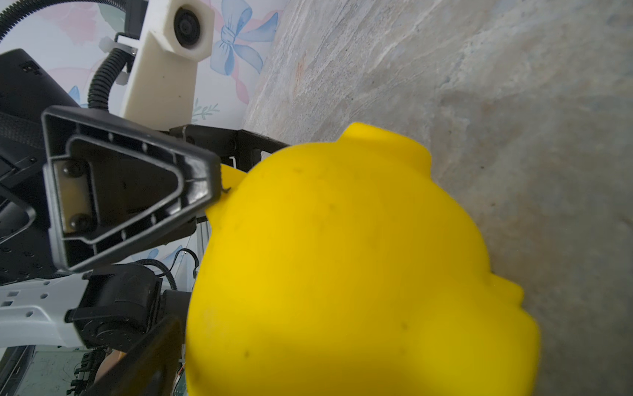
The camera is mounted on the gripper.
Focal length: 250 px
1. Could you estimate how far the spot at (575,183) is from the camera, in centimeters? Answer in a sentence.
From where the picture was taken, the spot at (575,183) is about 9.7 centimeters away.
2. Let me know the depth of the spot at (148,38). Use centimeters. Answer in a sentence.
Seen from the camera, the spot at (148,38) lies at a depth of 12.7 centimeters.
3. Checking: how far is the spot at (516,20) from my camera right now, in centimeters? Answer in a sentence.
The spot at (516,20) sits 12.5 centimeters from the camera.
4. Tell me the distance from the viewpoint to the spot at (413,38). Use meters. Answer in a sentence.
The spot at (413,38) sits 0.174 meters from the camera.
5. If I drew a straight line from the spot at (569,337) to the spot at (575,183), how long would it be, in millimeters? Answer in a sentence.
A string stretched from the spot at (569,337) to the spot at (575,183) would measure 47 millimeters.
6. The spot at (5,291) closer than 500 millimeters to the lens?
yes
